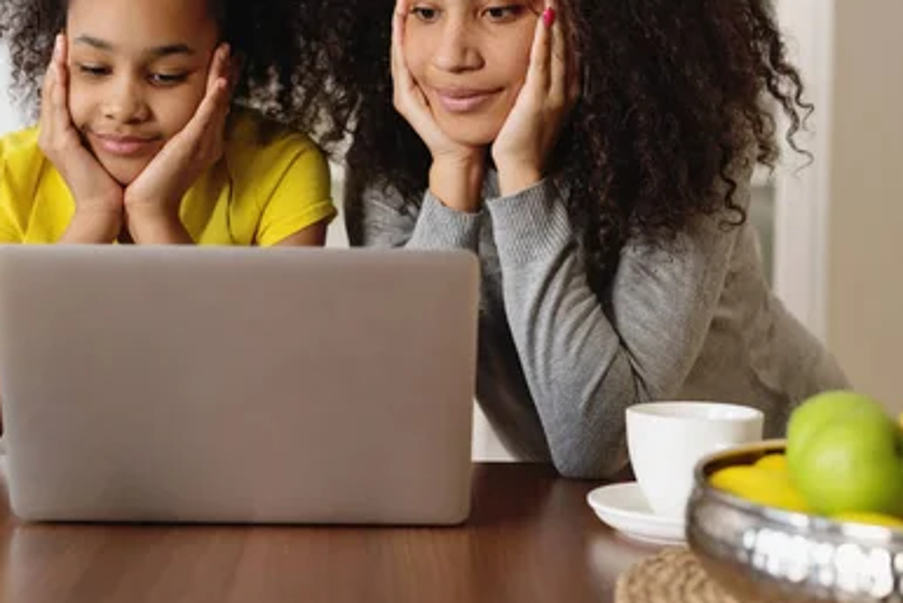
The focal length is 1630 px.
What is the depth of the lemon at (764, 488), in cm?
87.9
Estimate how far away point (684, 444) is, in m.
1.091
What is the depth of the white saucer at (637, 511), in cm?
107.0
